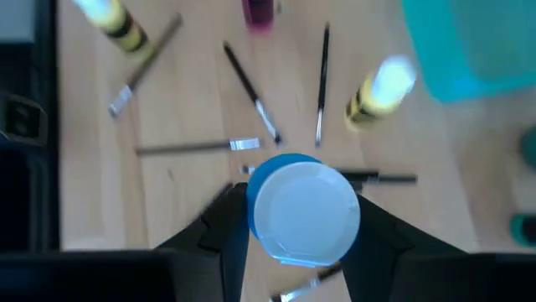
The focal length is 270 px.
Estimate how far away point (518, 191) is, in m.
0.272
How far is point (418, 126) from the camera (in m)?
0.289
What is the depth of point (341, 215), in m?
0.062
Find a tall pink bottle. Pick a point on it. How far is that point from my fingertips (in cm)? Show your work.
Where the fingertips would meet: pixel (293, 195), depth ≈ 10.9 cm
Tall pink bottle: pixel (265, 18), depth ≈ 29.6 cm
Ahead = object depth - fingertip depth = 29.6 - 10.9 = 18.7 cm
Right of the fingertips ≈ -1.3 cm
Down from the fingertips ≈ -16.1 cm
Distance = sqrt(ahead^2 + right^2 + down^2) = sqrt(18.7^2 + (-1.3)^2 + (-16.1)^2) = 24.7 cm
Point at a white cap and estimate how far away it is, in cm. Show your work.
Position in the image: (394, 82)
Edge pixels: (380, 67), (406, 93)
Apparent size = sqrt((406 - 380)^2 + (93 - 67)^2) = 37 px
Physical size ≈ 2.7 cm
Depth = focal length * physical size / apparent size = 270 * 2.7 / 37 = 19.7 cm
